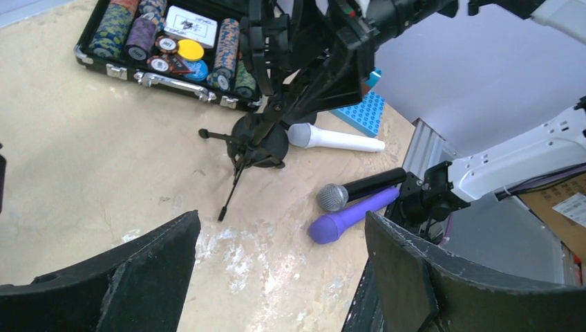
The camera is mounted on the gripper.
Operator: With respect to the gripper, is the purple microphone at 332,224 located on the left or on the right? Use a full sentence.
Robot: Aligning the TCP with the purple microphone at 332,224 requires a shift to the right.
Operator: what sideways move puts the gripper in line with the white microphone at 308,136? No need to be exact. Use a full sentence.
Robot: The side-to-side move that centers the gripper on the white microphone at 308,136 is 3 cm right.
